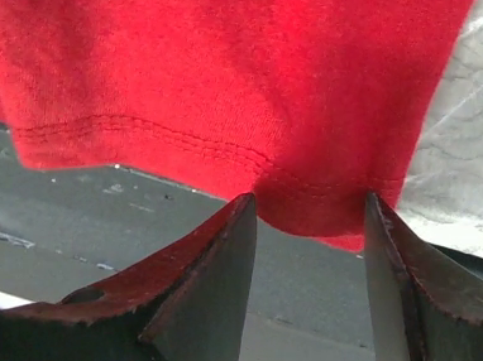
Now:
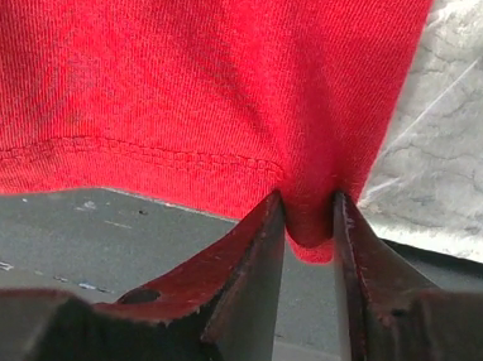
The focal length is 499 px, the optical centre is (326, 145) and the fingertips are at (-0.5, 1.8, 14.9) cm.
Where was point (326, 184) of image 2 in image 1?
[353, 181]
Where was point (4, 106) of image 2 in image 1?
[55, 85]
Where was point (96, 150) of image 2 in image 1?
[131, 131]
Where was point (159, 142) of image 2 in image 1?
[192, 129]
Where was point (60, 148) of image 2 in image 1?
[97, 125]
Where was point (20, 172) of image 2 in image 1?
[59, 147]
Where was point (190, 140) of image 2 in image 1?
[221, 130]
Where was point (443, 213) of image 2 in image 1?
[455, 211]
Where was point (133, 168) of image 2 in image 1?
[164, 152]
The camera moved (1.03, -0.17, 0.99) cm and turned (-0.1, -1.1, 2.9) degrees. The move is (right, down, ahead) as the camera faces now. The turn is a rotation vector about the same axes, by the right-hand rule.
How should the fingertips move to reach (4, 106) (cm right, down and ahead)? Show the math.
Same point in image 1: (55, 85)
Lens distortion: small
Corrected for the turn = (55, 85) rotated by (0.1, 1.1, -2.9) degrees = (65, 98)
Shift in x = 65 - 4 = 61 px
Pixels from centre = 65 - 326 = -261 px
Depth = (focal length · move right - pixels from centre · move ahead) / shift = (499 · 1.03 - (-261) · 0.99) / 61 = (513.97 - (-258.39)) / 61 = 772.36 / 61 = 12.7 cm
Right of the camera = (x - centre x) · depth / focal length = (4 - 326) · 12.7 / 499 = -8.2 cm
Down from the camera = (y - centre y) · depth / focal length = (106 - 145) · 12.7 / 499 = -1.0 cm
From the fingertips = (right, down, depth) - fingertips = (-8.2, -1.0, 12.7) - (-0.5, 1.8, 14.9) = (-7.7, -2.8, -2.2) cm
Between the fingers? no
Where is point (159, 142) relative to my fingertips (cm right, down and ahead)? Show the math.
Same point in image 1: (192, 129)
Lens distortion: small
Corrected for the turn = (192, 129) rotated by (0.1, 1.1, -2.9) degrees = (202, 135)
Shift in x = 202 - 159 = 43 px
Pixels from centre = 202 - 326 = -124 px
Depth = (focal length · move right - pixels from centre · move ahead) / shift = (499 · 1.03 - (-124) · 0.99) / 43 = (513.97 - (-122.76)) / 43 = 636.73 / 43 = 14.8 cm
Right of the camera = (x - centre x) · depth / focal length = (159 - 326) · 14.8 / 499 = -5.0 cm
Down from the camera = (y - centre y) · depth / focal length = (142 - 145) · 14.8 / 499 = -0.1 cm
From the fingertips = (right, down, depth) - fingertips = (-5.0, -0.1, 14.8) - (-0.5, 1.8, 14.9) = (-4.5, -1.9, -0.1) cm
Between the fingers? maybe
